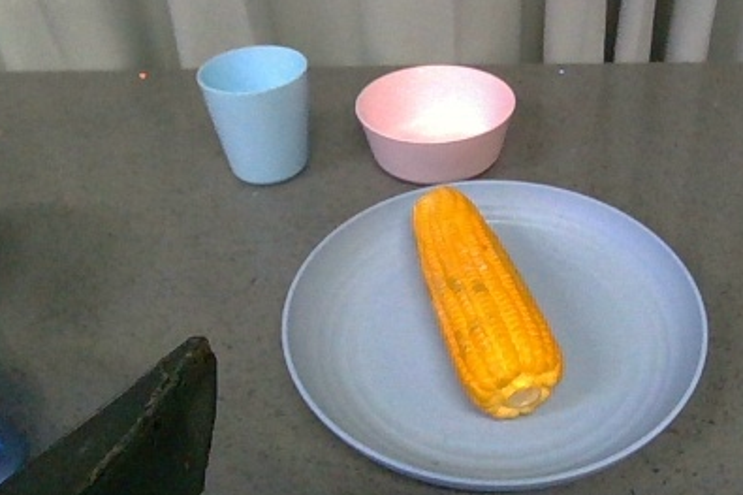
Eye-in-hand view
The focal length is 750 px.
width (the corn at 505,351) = 4.7 cm.
